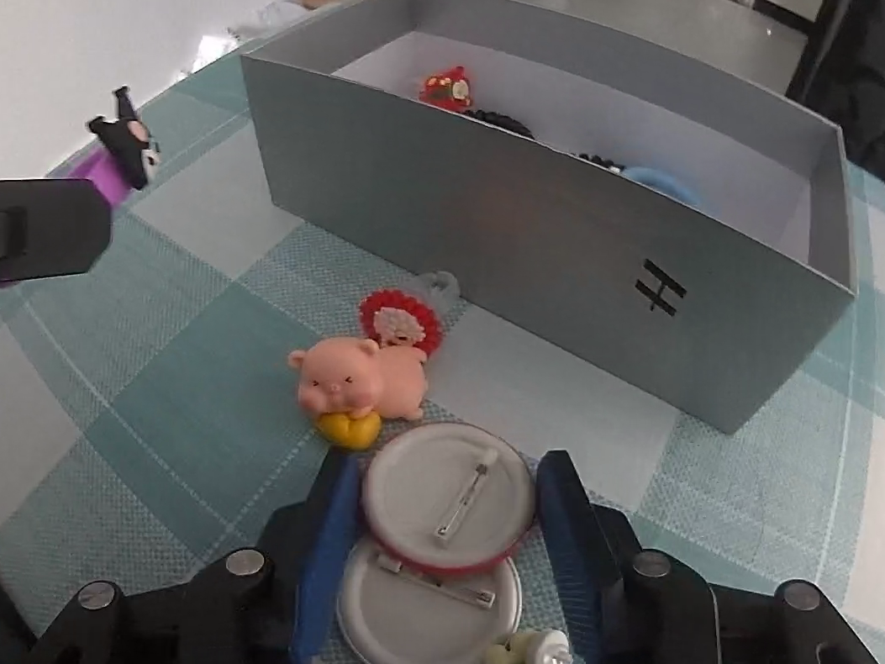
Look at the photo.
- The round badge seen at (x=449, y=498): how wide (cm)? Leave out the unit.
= 4.0
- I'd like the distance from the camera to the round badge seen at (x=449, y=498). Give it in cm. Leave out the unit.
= 11.7
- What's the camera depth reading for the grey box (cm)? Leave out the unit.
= 11.3
